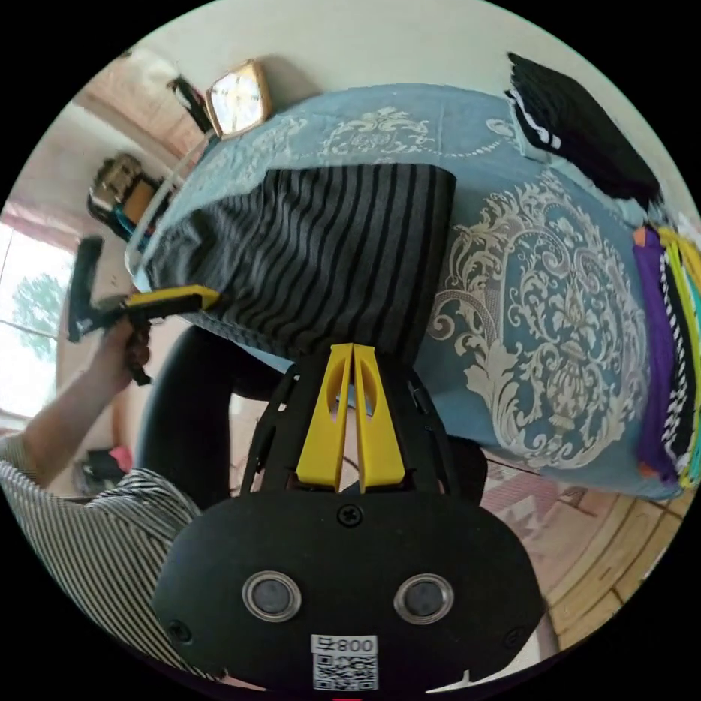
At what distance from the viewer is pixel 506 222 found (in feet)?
0.78

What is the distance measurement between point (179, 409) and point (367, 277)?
0.43m

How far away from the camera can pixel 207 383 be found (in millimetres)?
392

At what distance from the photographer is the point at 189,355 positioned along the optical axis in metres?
0.38

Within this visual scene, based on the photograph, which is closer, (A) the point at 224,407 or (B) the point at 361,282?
(B) the point at 361,282

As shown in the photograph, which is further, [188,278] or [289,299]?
[188,278]

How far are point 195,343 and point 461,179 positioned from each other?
633 millimetres

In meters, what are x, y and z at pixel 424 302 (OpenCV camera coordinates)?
(0.087, -0.056, 0.236)

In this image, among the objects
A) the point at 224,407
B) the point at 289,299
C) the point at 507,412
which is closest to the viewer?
the point at 507,412

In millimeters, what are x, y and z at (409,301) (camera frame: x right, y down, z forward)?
(70, -59, 242)

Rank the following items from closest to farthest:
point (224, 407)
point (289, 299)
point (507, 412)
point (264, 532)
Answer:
point (264, 532)
point (507, 412)
point (289, 299)
point (224, 407)

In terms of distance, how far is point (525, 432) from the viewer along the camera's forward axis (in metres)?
0.19

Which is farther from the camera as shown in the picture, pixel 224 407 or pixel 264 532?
pixel 224 407

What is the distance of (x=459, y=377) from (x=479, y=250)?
0.18 m

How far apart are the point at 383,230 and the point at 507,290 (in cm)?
18.7

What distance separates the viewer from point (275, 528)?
4.0 cm

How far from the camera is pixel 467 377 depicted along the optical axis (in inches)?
8.92

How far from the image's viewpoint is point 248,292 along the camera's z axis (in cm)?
32.7

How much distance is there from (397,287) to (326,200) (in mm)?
206

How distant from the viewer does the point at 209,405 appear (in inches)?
15.17

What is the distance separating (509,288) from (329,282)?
24.7 cm

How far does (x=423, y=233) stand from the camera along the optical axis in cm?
22.7

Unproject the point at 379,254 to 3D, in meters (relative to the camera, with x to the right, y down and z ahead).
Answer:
(0.038, -0.127, 0.260)
